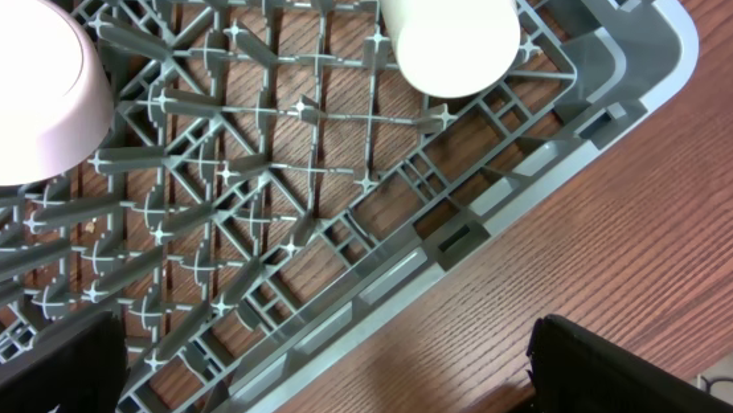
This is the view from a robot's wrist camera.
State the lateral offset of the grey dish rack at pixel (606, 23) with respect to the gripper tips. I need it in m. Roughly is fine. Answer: Maybe 0.15 m right.
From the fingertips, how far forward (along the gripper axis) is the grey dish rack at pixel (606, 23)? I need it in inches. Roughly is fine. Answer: I'd say 7 in.
